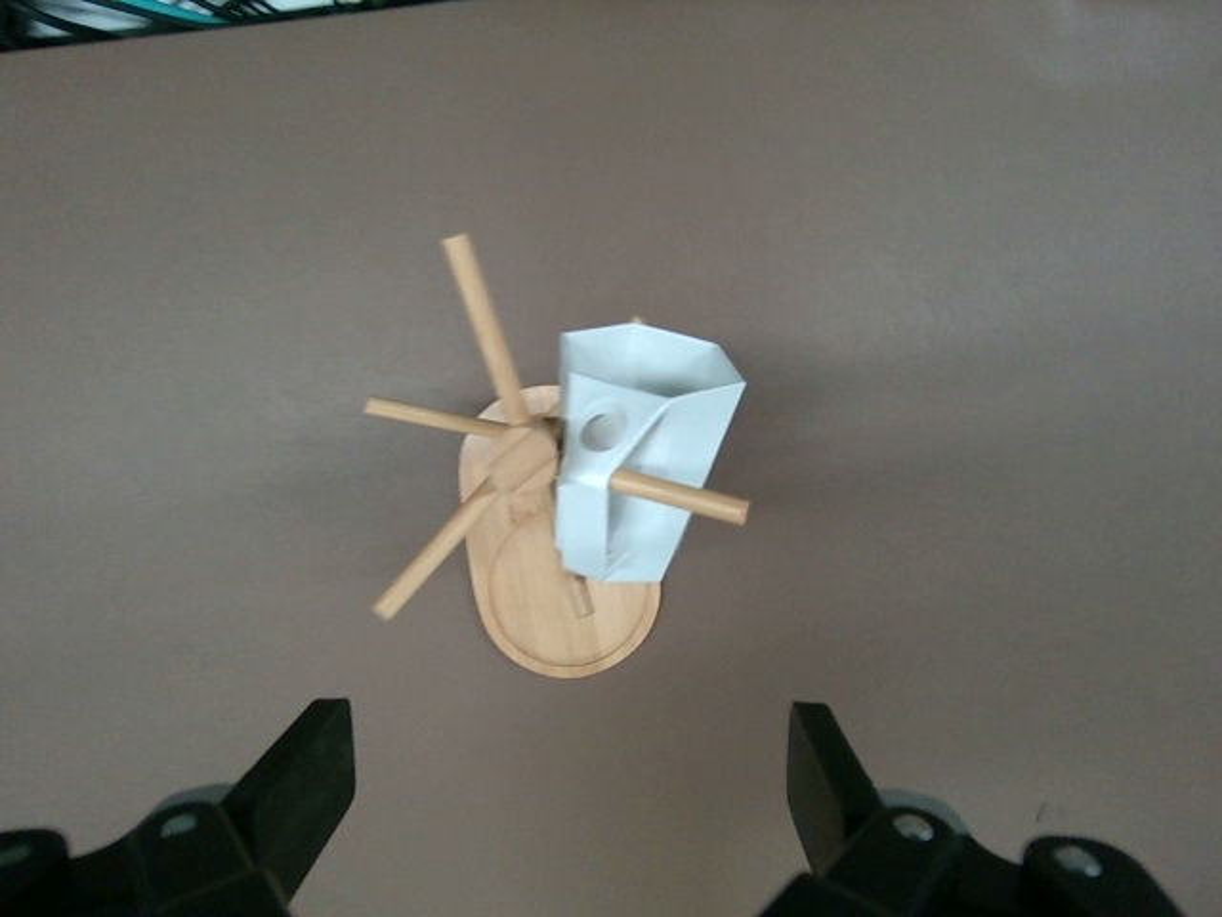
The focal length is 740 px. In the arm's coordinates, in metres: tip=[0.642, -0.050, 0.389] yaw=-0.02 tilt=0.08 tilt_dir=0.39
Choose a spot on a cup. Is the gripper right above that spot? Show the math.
Cup: pixel (642, 459)
Spot straight below the gripper: (567, 520)
Gap right in the picture ≈ 0.031 m
Gap up in the picture ≈ 0.058 m
Picture right, in the arm's axes = (cos(yaw), sin(yaw)) = (cos(-0.02), sin(-0.02)) = (1.000, -0.020)
Picture up, in the arm's axes = (-sin(yaw), cos(yaw)) = (0.020, 1.000)
Move = gap right × picture right + gap up × picture up = 0.031 × (1.000, -0.020) + 0.058 × (0.020, 1.000) = (0.032, 0.057) m
New position = tip + move = (0.642, -0.050) + (0.032, 0.057) = (0.674, 0.007) m
Distance to move = √(0.032² + 0.057²) = 0.065 m
Lined up (within 0.02 m)? 0.065 ≥ 0.02, so no
